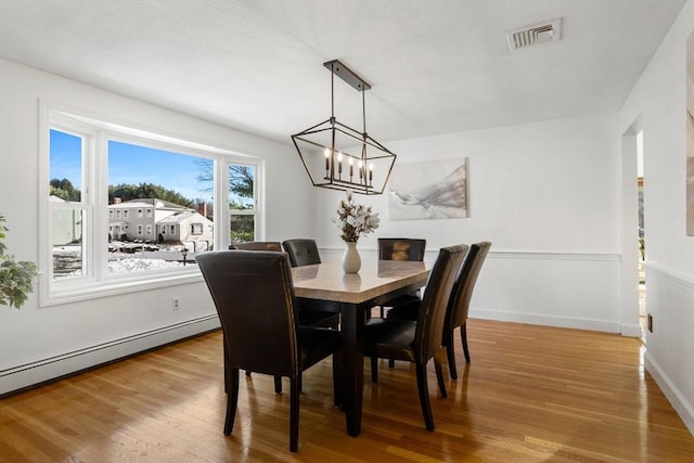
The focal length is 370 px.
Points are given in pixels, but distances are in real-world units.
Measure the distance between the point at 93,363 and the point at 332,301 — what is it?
2.26 meters

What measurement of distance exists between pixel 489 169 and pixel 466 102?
1.20m

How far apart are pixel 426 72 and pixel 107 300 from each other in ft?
10.4

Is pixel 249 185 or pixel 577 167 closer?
pixel 577 167

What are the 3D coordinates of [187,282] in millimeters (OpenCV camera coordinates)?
(-1650, 526, 3811)

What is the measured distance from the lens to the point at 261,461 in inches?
69.0

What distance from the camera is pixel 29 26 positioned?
212cm

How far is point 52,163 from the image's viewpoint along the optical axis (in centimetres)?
297

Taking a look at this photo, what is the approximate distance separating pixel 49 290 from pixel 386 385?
2.58m

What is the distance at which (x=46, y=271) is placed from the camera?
271 centimetres

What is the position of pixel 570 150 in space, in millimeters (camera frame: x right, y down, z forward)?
(2424, -881, 4000)

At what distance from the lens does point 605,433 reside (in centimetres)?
196

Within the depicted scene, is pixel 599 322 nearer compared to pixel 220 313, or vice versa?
pixel 220 313

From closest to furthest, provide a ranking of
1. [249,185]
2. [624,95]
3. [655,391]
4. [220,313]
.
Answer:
1. [220,313]
2. [655,391]
3. [624,95]
4. [249,185]

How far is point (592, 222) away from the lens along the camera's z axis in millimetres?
3928

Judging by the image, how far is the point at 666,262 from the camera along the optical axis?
236 centimetres

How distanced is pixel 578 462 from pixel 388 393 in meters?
1.10

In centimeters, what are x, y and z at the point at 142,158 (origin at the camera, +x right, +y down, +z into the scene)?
(-204, -72, 368)

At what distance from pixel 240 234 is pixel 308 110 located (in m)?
1.86

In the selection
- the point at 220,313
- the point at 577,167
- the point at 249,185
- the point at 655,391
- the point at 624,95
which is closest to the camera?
the point at 220,313

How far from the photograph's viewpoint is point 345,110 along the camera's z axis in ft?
12.0

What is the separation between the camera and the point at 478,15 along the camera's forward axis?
204 cm

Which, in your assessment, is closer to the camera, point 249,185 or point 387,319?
point 387,319
